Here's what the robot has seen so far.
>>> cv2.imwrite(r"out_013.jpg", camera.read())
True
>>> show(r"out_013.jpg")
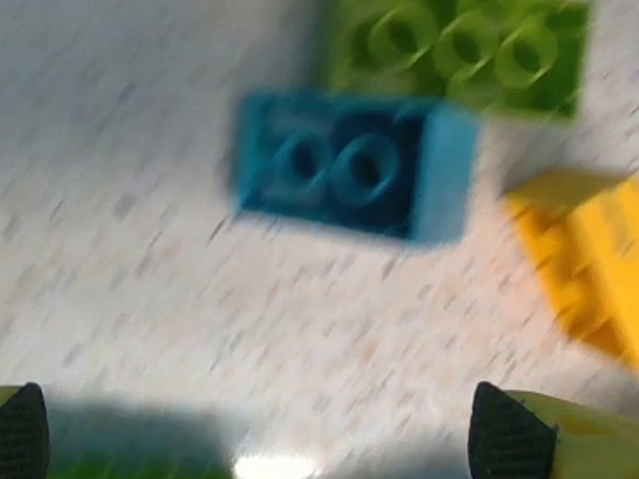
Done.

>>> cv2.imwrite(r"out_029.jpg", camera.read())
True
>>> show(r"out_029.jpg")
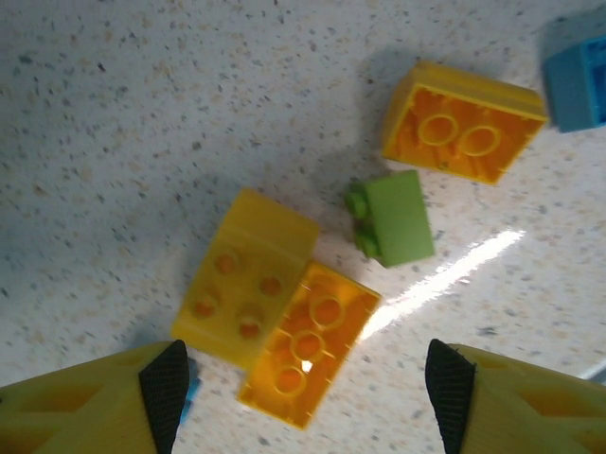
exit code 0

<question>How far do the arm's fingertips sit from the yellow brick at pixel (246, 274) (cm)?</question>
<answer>3.8 cm</answer>
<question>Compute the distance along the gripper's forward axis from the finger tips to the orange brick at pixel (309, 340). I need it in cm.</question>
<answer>4.2 cm</answer>
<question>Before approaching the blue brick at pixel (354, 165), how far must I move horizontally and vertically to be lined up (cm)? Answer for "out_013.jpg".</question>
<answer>right 2.1 cm and up 0.6 cm</answer>
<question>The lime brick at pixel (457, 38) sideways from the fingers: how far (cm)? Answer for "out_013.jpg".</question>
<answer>right 4.7 cm</answer>
